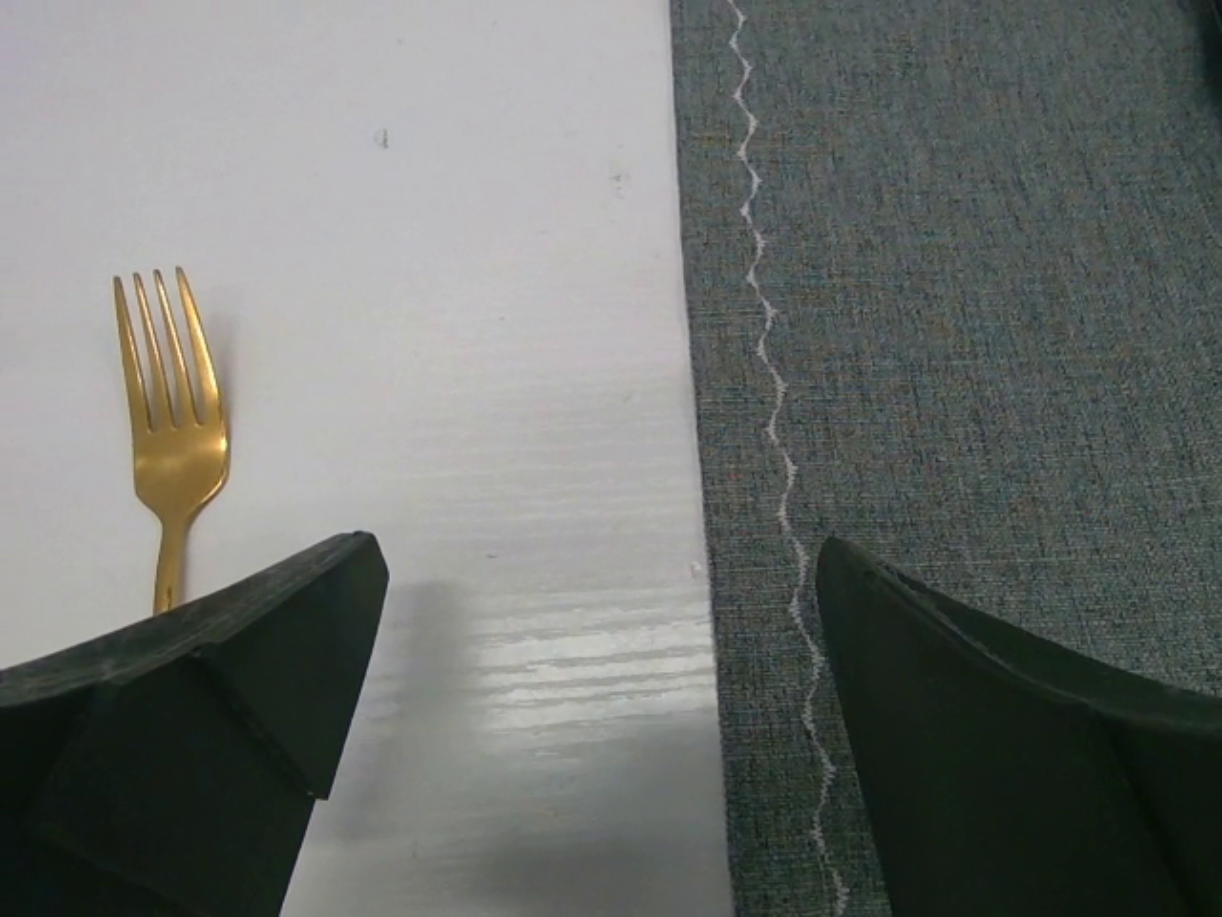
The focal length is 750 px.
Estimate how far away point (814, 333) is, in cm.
19.9
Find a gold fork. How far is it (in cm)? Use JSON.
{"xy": [180, 430], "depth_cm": 19.0}
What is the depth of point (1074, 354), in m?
0.195
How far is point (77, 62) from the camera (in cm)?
24.3
